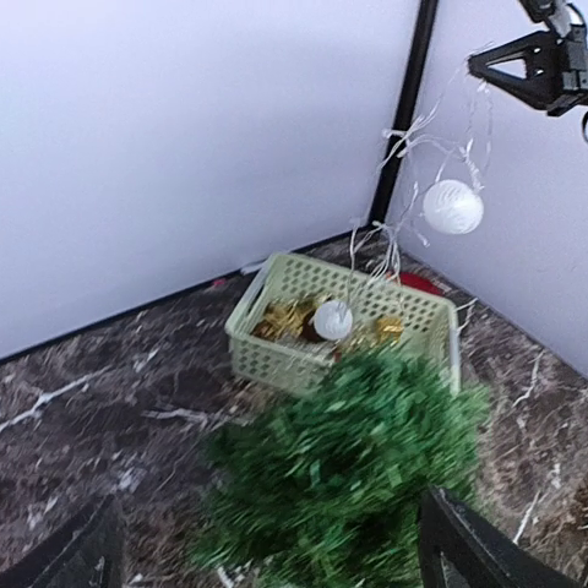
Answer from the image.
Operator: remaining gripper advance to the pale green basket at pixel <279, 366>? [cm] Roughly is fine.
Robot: around 37 centimetres
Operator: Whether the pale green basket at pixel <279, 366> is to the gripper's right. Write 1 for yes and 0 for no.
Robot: 1
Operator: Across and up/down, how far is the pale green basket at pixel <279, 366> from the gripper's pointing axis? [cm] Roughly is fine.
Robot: right 2 centimetres, down 20 centimetres
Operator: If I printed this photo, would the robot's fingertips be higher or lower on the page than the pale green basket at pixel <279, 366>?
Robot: lower
